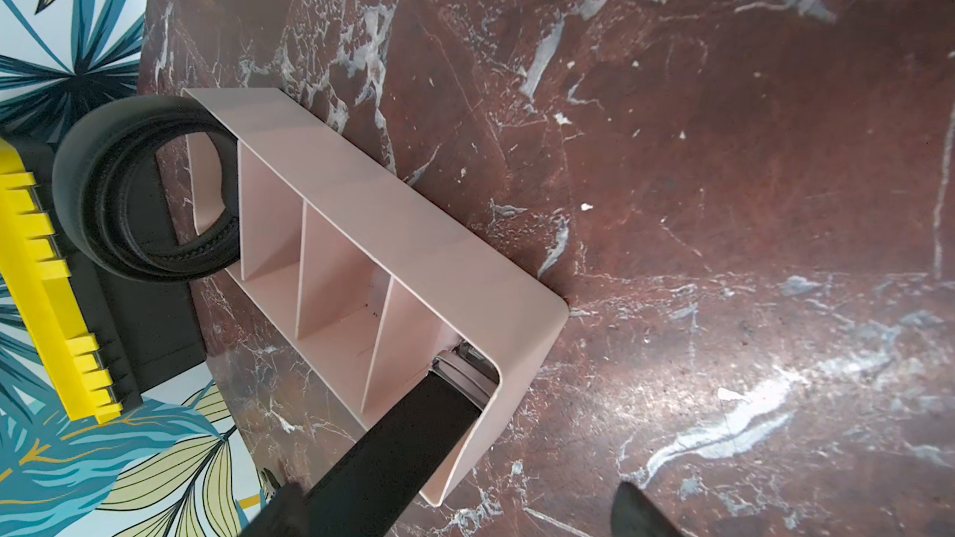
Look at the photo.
Prompt: how far left-right is the pale pink four-cell tray at (417,230) relative to the hand
Roughly is fine. Use a full sentence.
Response: The lateral shift required before the jaws line up with the pale pink four-cell tray at (417,230) is 2 cm left.

Prompt: Advance the TCP 40 cm along its approach direction: would it remain short of the pale pink four-cell tray at (417,230)? Reply YES or NO.
Response: NO

